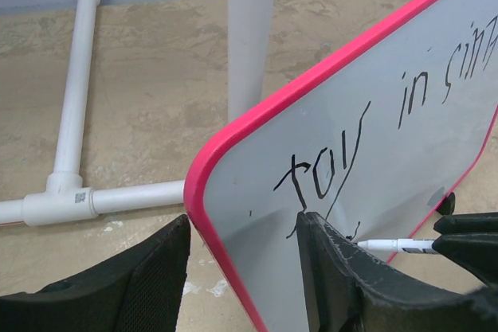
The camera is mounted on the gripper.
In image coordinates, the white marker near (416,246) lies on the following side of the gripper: right.
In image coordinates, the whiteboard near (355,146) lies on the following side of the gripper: right.
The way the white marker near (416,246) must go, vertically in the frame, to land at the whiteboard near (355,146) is up.
